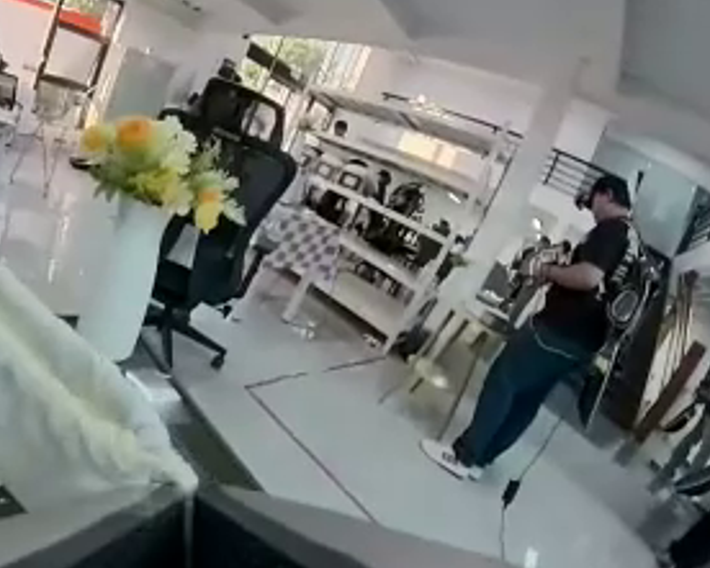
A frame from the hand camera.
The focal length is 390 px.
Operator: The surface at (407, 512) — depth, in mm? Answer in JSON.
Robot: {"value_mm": 1637}
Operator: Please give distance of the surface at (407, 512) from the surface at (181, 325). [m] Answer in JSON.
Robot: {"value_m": 1.349}
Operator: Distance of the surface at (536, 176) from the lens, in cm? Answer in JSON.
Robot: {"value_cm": 330.7}
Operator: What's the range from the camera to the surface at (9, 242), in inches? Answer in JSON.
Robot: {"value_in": 69.9}
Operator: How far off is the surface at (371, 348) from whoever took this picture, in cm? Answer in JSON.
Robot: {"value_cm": 327.8}
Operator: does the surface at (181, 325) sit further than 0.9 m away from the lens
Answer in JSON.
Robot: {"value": true}
